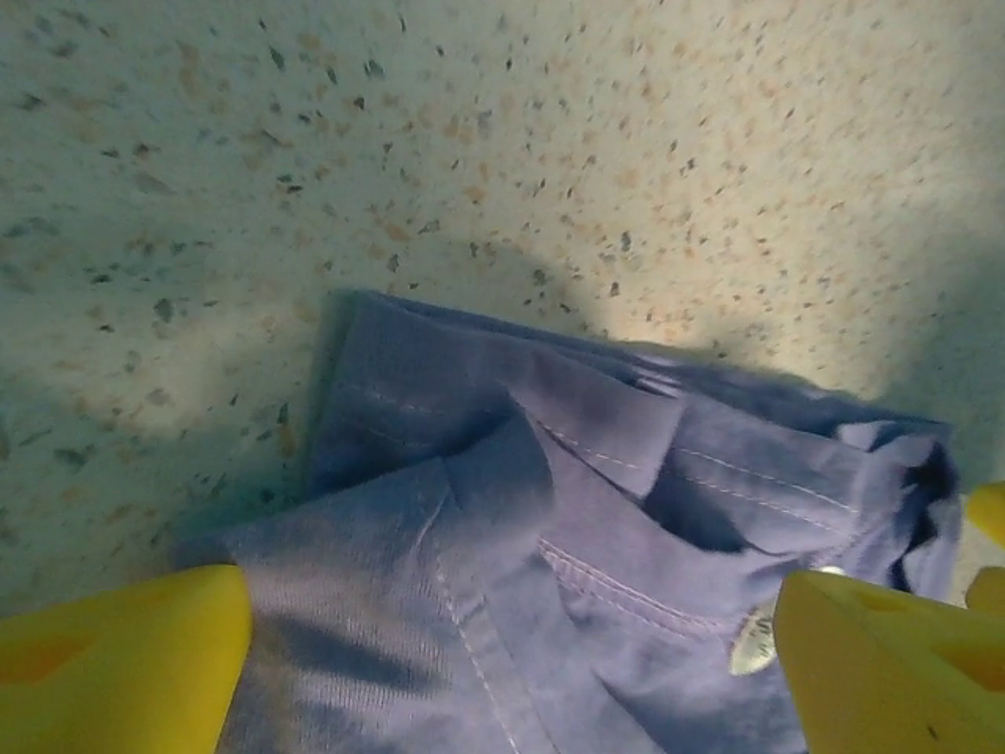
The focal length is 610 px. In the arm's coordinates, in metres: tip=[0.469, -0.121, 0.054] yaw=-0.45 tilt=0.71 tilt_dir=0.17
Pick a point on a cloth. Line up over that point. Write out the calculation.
Cloth: pixel (500, 597)
Going straight down, the gripper lands at: (470, 574)
Offset right in the picture ≈ 0.006 m
Offset up in the picture ≈ -0.005 m
Picture right, in the arm's axes = (cos(yaw), sin(yaw)) = (cos(-0.45), sin(-0.45)) = (0.900, -0.435)
Picture up, in the arm's axes = (-sin(yaw), cos(yaw)) = (0.435, 0.900)
Move = offset right × picture right + offset up × picture up = 0.006 × (0.900, -0.435) + (-0.005) × (0.435, 0.900) = (0.003, -0.007) m
Goal = tip + move = (0.469, -0.121) + (0.003, -0.007) = (0.472, -0.128) m
Length of the move = √(0.003² + (-0.007)²) = 0.008 m
Already lined up (within 0.02 m)? 0.008 < 0.02, so yes
